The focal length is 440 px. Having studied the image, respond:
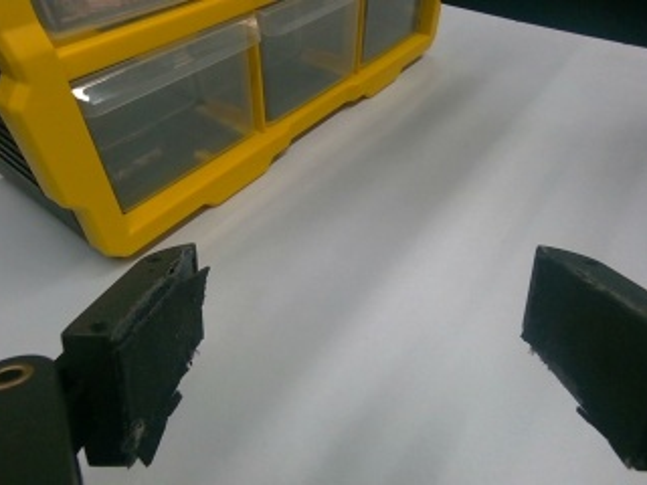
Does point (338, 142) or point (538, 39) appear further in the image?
point (538, 39)

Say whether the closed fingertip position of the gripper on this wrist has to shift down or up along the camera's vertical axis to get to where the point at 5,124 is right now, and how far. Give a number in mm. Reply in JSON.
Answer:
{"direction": "up", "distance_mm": 61}

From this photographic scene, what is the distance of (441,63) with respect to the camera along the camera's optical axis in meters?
0.454

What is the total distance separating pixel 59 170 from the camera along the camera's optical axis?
19.6 cm

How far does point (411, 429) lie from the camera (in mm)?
196

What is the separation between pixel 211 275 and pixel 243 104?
117mm

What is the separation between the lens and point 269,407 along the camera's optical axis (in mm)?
202

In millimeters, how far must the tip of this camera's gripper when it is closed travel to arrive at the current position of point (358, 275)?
144

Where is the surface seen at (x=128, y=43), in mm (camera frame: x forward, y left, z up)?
(200, 89, 91)

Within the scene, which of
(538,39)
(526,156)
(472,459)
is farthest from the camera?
(538,39)

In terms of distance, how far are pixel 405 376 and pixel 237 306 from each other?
0.315ft

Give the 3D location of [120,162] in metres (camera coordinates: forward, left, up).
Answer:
(0.232, 0.108, 0.042)

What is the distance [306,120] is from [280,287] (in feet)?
0.498

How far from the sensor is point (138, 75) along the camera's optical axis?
0.681 ft

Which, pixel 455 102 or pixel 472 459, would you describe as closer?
pixel 472 459

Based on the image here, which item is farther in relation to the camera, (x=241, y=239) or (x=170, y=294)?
(x=241, y=239)

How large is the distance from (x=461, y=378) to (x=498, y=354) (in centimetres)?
2.6

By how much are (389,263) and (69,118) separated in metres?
0.179

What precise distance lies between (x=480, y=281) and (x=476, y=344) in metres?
0.043

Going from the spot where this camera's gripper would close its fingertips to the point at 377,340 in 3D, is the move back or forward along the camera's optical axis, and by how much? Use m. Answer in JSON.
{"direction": "forward", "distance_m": 0.114}

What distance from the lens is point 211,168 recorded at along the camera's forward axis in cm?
28.6

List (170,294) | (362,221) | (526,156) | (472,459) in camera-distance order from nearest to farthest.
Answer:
(170,294) → (472,459) → (362,221) → (526,156)

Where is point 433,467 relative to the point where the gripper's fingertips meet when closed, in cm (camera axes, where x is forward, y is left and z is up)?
(7.1, -3.7, -8.8)

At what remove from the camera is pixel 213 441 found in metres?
0.191

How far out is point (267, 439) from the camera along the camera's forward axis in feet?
0.629

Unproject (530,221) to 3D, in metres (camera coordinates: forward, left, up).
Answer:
(0.293, -0.139, 0.014)

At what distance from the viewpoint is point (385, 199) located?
0.999 feet
